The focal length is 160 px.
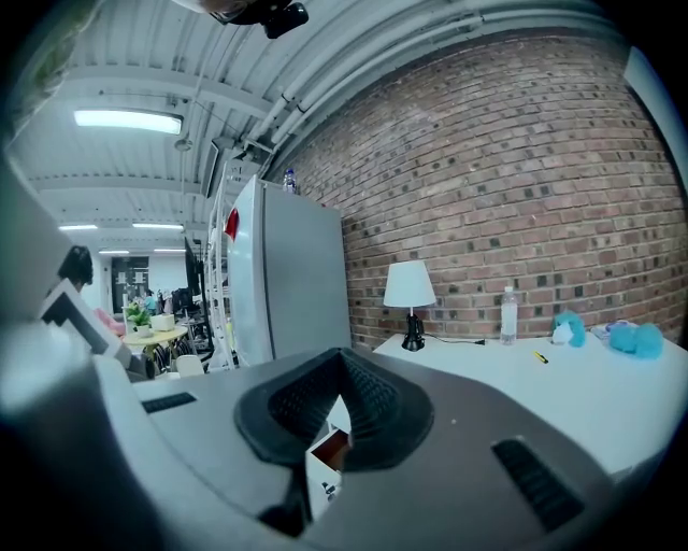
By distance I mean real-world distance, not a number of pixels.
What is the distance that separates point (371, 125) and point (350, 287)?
42.86 inches

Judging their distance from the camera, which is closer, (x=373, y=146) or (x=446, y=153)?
(x=446, y=153)

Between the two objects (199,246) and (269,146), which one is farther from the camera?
(199,246)

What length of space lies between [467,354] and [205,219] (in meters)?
5.231

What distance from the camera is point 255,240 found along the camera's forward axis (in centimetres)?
56.0

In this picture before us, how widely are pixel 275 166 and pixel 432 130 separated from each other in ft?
6.071

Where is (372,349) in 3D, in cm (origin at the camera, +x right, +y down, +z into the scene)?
(18.1, 46.5, 90.4)

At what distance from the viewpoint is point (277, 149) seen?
1412mm

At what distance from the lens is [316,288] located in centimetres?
77.3

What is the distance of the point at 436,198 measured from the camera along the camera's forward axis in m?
0.649

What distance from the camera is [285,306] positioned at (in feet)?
2.095

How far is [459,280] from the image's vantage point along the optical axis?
604 millimetres

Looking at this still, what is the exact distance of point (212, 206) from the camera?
9.502 ft

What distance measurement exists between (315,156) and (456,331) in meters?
1.597

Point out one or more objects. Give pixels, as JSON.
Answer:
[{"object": "drawer", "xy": [329, 443]}]

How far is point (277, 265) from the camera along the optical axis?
0.631 metres

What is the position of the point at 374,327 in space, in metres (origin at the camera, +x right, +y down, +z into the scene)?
(0.188, 0.325, 0.896)

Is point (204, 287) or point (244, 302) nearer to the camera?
point (244, 302)
